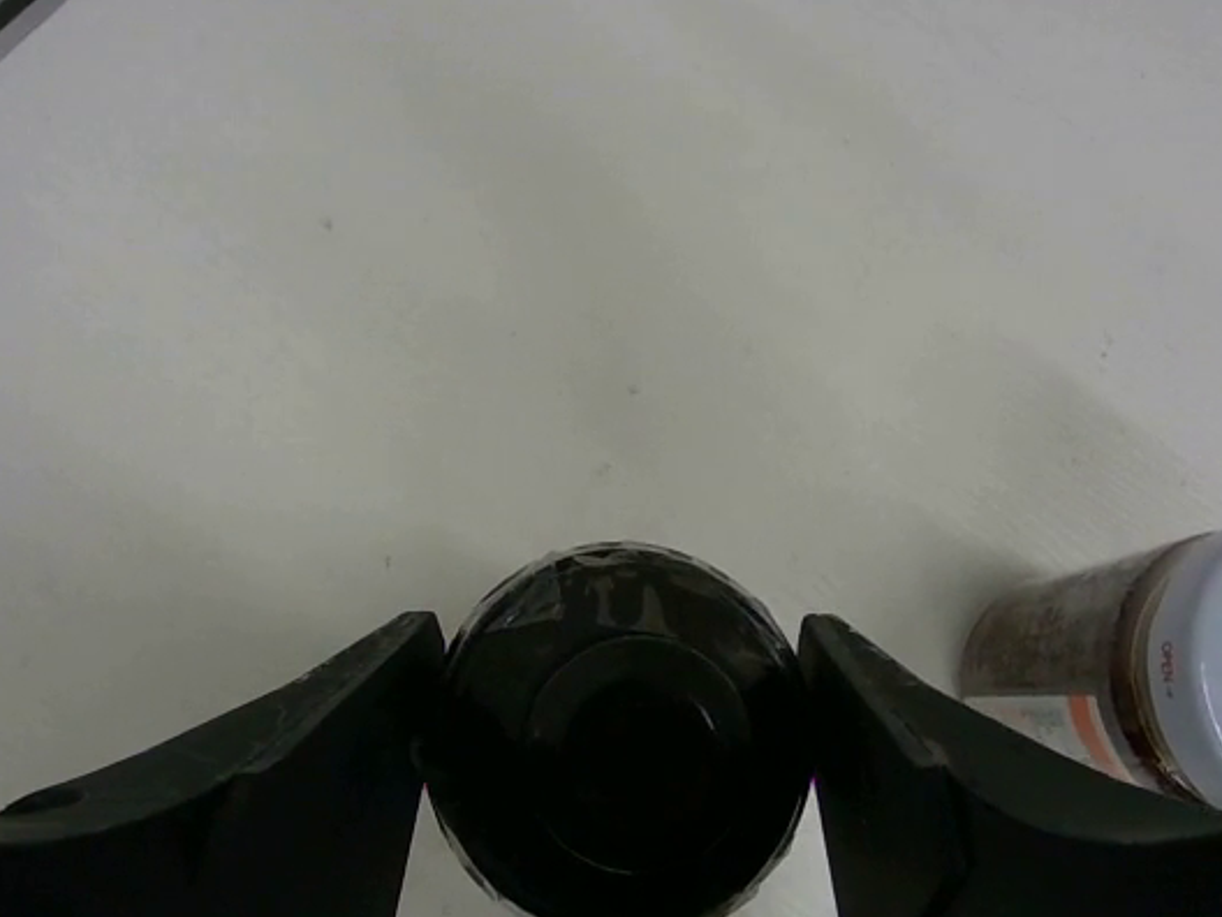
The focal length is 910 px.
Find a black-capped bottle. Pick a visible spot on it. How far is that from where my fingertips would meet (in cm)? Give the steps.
Where the fingertips would meet: pixel (618, 637), depth ≈ 14.9 cm
Black-capped bottle: pixel (619, 779), depth ≈ 11.6 cm
Ahead = object depth - fingertip depth = 11.6 - 14.9 = -3.3 cm
Right of the fingertips ≈ 0.1 cm
Down from the fingertips ≈ 1.5 cm
Total distance = sqrt(ahead^2 + right^2 + down^2) = sqrt((-3.3)^2 + 0.1^2 + 1.5^2) = 3.6 cm
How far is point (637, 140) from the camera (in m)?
0.269
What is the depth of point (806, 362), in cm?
26.1
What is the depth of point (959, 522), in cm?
25.7
